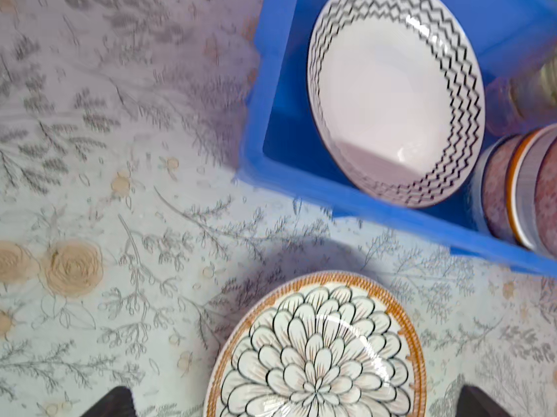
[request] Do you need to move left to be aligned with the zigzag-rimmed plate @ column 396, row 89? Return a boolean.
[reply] False
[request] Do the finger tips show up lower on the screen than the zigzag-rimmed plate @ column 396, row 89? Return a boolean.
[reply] True.
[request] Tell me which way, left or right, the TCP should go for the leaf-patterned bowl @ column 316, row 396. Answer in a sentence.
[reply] Horizontally, the leaf-patterned bowl @ column 316, row 396 is offset from the gripper to the right.
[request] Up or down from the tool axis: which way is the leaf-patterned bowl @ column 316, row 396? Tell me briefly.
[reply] Move down.
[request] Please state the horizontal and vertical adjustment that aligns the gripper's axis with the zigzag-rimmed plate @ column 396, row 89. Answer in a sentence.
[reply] Move the gripper 11 cm to the right and 4 cm up.
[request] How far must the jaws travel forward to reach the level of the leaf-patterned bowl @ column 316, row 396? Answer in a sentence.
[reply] Counting only the direction the gripper points, the leaf-patterned bowl @ column 316, row 396 is ahead of the jaw tips by 14 cm.
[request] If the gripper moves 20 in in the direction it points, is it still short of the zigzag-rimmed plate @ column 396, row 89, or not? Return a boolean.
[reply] False
